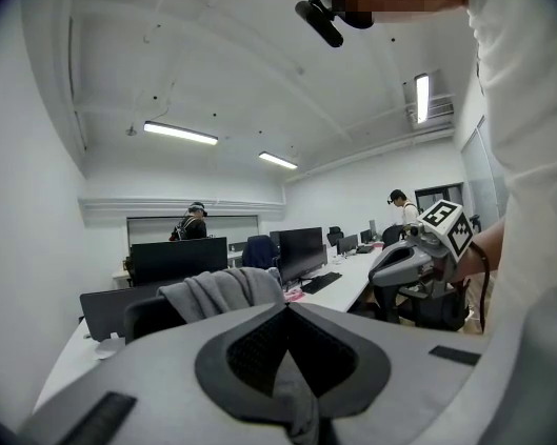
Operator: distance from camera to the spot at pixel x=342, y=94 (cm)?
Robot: Close to 244.8 cm.
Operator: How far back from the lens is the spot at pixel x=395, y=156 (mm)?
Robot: Looks like 3405 mm.
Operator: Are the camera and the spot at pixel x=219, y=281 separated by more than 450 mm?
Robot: no
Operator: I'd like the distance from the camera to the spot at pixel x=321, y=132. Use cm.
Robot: Its depth is about 373.3 cm.
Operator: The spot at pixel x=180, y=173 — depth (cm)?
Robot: 352.8 cm.
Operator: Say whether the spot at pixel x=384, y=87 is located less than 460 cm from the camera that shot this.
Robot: yes
